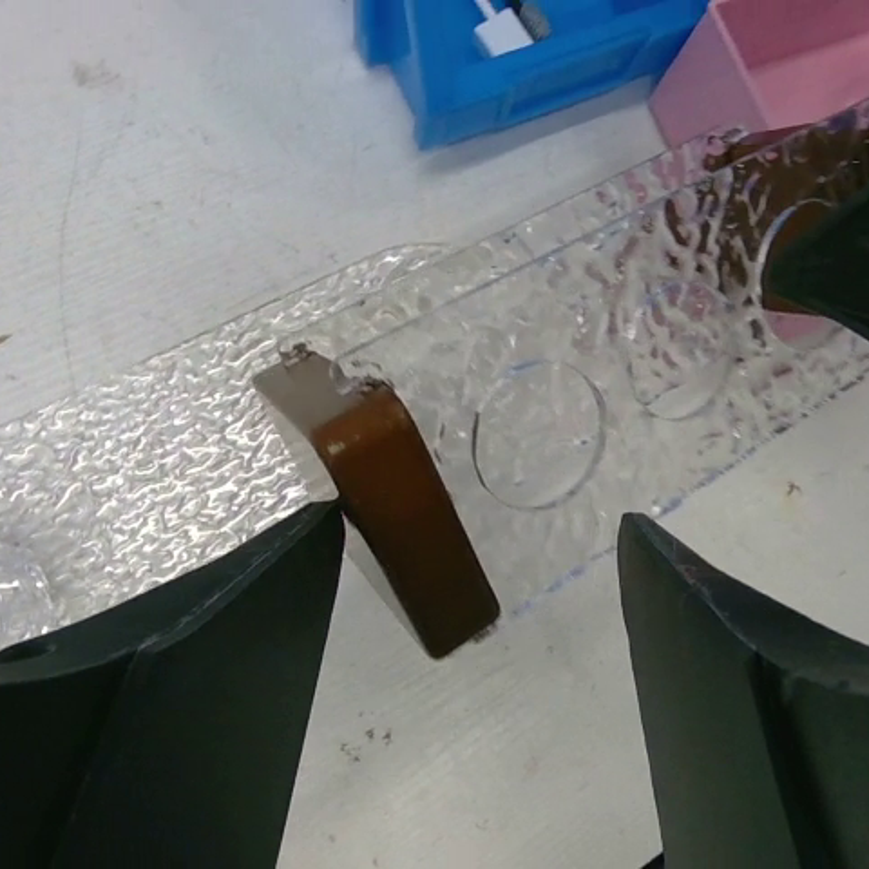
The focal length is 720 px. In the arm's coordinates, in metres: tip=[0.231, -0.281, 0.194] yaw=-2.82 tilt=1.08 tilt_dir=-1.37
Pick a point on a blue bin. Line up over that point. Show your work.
Blue bin: pixel (607, 44)
Going straight down, the gripper lands at: (477, 524)
Error right in the picture ~ 0.076 m
Error up in the picture ~ 0.220 m
Picture right, in the arm's axes = (cos(yaw), sin(yaw)) = (cos(-2.82), sin(-2.82)) = (-0.949, -0.316)
Picture up, in the arm's axes = (-sin(yaw), cos(yaw)) = (0.316, -0.949)
Move = error right * picture right + error up * picture up = 0.076 * (-0.949, -0.316) + 0.220 * (0.316, -0.949) = (-0.003, -0.233) m
Goal = tip + move = (0.231, -0.281) + (-0.003, -0.233) = (0.228, -0.514) m
Length of the move = sqrt((-0.003)**2 + (-0.233)**2) = 0.233 m
Already lined up (within 0.02 m)? 0.233 >= 0.02, so no
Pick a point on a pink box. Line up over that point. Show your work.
Pink box: pixel (764, 64)
Going straight down, the gripper lands at: (477, 524)
Error right in the picture ~ 0.184 m
Error up in the picture ~ 0.264 m
Picture right, in the arm's axes = (cos(yaw), sin(yaw)) = (cos(-2.82), sin(-2.82)) = (-0.949, -0.316)
Picture up, in the arm's axes = (-sin(yaw), cos(yaw)) = (0.316, -0.949)
Move = error right * picture right + error up * picture up = 0.184 * (-0.949, -0.316) + 0.264 * (0.316, -0.949) = (-0.091, -0.309) m
Goal = tip + move = (0.231, -0.281) + (-0.091, -0.309) = (0.140, -0.590) m
Length of the move = sqrt((-0.091)**2 + (-0.309)**2) = 0.322 m
Already lined up (within 0.02 m)? 0.322 >= 0.02, so no
